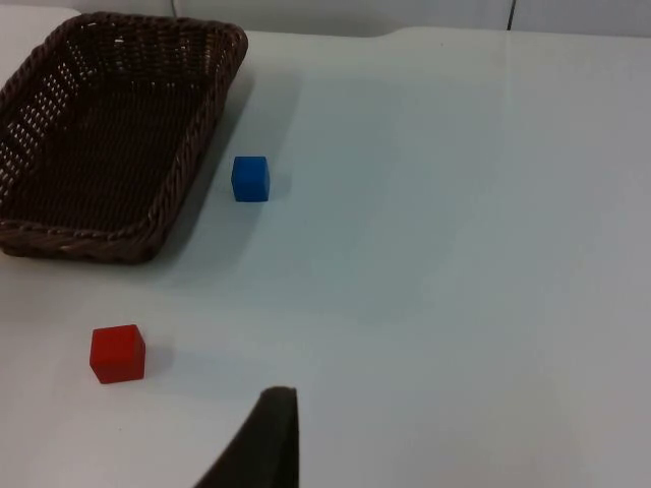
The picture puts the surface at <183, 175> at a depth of 506 mm.
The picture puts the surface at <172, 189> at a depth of 492 mm.
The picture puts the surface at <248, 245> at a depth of 514 mm.
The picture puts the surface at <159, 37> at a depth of 609 mm.
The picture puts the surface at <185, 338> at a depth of 457 mm.
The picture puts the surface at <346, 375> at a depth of 433 mm.
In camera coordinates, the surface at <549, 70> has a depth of 664 mm.
